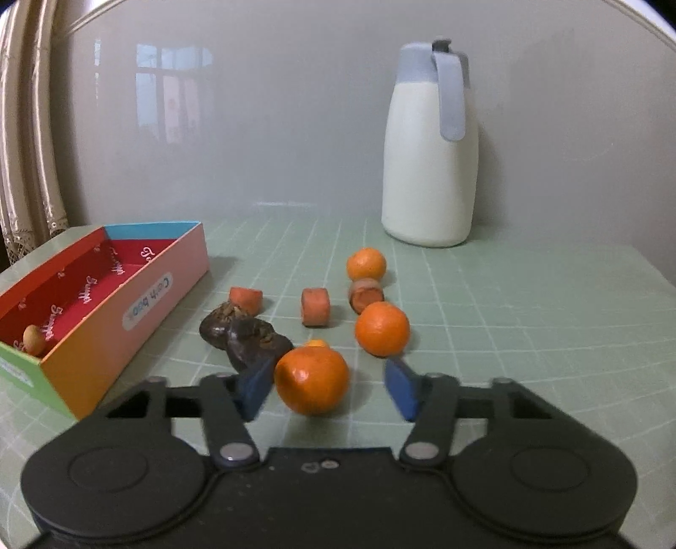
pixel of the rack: not in the image
lens-to-colourful box distance (mm): 229
nearer to lens (the surface at (107, 333) / the surface at (327, 335)): surface at (107, 333)
camera-to-surface at (127, 146) distance (mm): 500
white jug position in the image: (431, 169)
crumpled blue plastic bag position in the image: not in view
